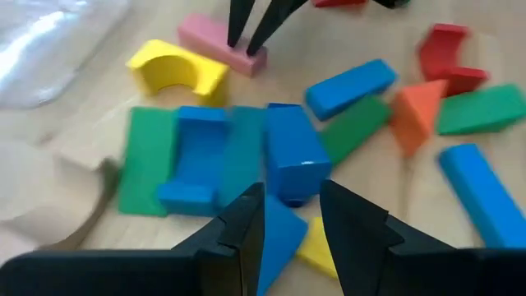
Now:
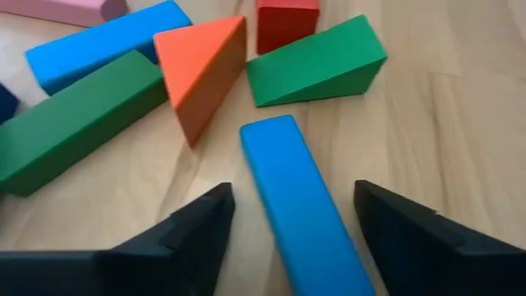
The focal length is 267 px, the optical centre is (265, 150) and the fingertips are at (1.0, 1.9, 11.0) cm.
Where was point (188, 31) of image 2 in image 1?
[422, 90]
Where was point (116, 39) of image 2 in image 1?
[355, 85]
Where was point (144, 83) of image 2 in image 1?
[380, 116]
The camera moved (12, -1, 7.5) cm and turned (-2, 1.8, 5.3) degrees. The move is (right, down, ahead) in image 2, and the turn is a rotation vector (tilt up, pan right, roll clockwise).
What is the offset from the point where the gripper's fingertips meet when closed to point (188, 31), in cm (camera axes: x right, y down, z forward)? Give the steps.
Same point in image 1: (422, 90)
Lens distortion: small
With the camera's turn undone = (422, 90) rotated by (2, -1.8, -5.3) degrees = (406, 67)
Disparity in x = 406 - 188 = 218 px
Pixels from centre = 406 - 265 = 141 px
Depth = (focal length * move right - pixels from centre * move ahead) / disparity = (267 * 12 - 141 * 7.5) / 218 = (3204 - 1057.5) / 218 = 2146.5 / 218 = 9.8 cm
Right of the camera = (x - centre x) * depth / focal length = (188 - 265) * 9.8 / 267 = -2.8 cm
Down from the camera = (y - centre y) * depth / focal length = (31 - 150) * 9.8 / 267 = -4.4 cm
Offset = (right, down, depth) - fingertips = (-2.8, -4.4, 9.8) - (1.0, 1.9, 11.0) = (-3.8, -6.3, -1.2) cm
Between the fingers? no
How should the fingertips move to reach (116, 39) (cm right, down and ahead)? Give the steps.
Same point in image 1: (355, 85)
Lens distortion: small
With the camera's turn undone = (355, 85) rotated by (2, -1.8, -5.3) degrees = (340, 68)
Disparity in x = 340 - 116 = 224 px
Pixels from centre = 340 - 265 = 75 px
Depth = (focal length * move right - pixels from centre * move ahead) / disparity = (267 * 12 - 75 * 7.5) / 224 = (3204 - 562.5) / 224 = 2641.5 / 224 = 11.8 cm
Right of the camera = (x - centre x) * depth / focal length = (116 - 265) * 11.8 / 267 = -6.6 cm
Down from the camera = (y - centre y) * depth / focal length = (39 - 150) * 11.8 / 267 = -4.9 cm
Offset = (right, down, depth) - fingertips = (-6.6, -4.9, 11.8) - (1.0, 1.9, 11.0) = (-7.6, -6.8, 0.8) cm
Between the fingers? no
